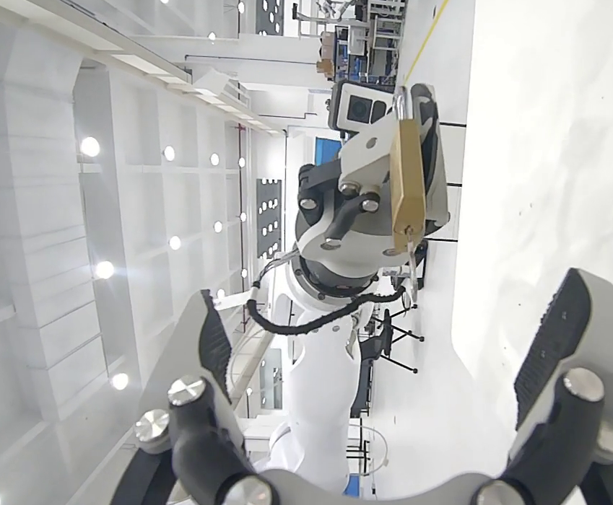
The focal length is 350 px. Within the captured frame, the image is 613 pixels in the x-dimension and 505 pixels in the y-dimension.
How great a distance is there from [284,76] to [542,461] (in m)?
7.233

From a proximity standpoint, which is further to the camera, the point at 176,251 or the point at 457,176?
the point at 176,251

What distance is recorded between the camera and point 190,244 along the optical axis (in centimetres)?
646.9

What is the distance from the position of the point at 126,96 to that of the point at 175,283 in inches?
113.88

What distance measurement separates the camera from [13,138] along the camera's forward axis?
3726 millimetres

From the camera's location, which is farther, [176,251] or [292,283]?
[176,251]

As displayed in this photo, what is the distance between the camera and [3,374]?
13.003 ft

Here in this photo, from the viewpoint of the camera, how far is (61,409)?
4212 millimetres

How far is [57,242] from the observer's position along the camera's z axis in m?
4.256

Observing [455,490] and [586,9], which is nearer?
[455,490]

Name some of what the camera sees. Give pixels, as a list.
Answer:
- padlock [406,177]
- small silver key [411,258]

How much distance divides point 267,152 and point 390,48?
10.237 ft

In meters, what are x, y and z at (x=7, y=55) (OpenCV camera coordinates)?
(-2.911, -1.923, 3.619)

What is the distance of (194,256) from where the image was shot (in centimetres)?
661.1

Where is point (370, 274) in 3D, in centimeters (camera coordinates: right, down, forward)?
(5.4, 1.6, 27.5)

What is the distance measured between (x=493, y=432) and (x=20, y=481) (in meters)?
4.979

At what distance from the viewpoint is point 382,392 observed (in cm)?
503.2

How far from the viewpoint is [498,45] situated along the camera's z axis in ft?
1.437
